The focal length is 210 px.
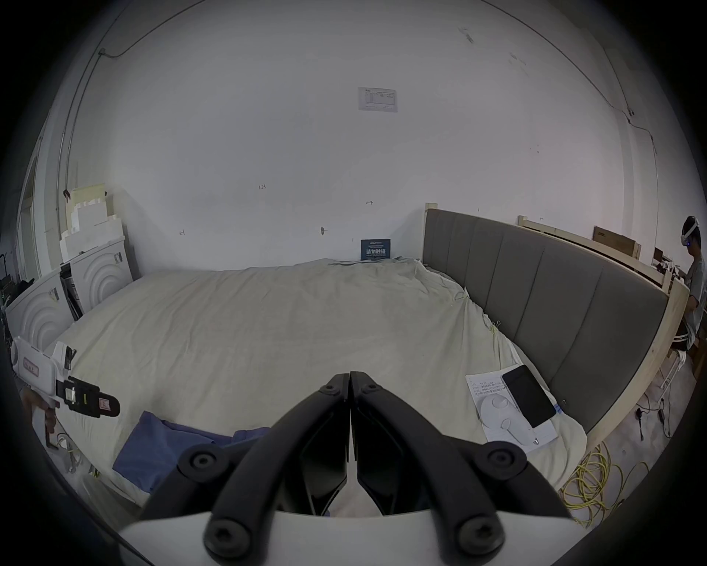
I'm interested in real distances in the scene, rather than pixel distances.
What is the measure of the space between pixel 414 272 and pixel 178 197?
1529 mm

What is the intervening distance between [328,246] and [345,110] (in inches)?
32.05

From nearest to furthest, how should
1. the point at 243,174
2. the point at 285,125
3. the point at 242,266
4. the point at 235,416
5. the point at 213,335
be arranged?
the point at 235,416 < the point at 213,335 < the point at 285,125 < the point at 243,174 < the point at 242,266

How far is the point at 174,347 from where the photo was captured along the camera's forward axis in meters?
0.458

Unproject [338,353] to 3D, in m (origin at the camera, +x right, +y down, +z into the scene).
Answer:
(-0.036, 0.171, 0.491)

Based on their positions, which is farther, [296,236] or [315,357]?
[296,236]

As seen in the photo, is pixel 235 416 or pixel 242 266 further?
pixel 242 266

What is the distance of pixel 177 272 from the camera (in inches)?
43.55

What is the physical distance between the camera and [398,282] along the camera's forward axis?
836 mm

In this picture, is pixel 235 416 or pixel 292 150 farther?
pixel 292 150

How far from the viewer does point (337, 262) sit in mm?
1171

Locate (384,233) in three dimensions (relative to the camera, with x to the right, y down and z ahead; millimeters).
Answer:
(183, -297, 1216)

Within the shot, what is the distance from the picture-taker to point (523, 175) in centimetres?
109.0

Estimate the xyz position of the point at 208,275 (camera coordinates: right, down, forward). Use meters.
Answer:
(-0.843, -0.045, 1.024)

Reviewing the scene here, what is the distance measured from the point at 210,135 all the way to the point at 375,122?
100.4cm

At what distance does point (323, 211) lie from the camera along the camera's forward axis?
1138mm

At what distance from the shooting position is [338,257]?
1247mm

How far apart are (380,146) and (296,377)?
1.178m

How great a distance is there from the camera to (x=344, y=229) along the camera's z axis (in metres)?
1.189

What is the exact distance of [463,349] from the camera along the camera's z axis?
0.464 m

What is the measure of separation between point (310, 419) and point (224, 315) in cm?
72.3

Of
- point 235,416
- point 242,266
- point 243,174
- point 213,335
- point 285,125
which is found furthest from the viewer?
point 242,266

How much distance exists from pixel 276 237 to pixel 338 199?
42.5 centimetres
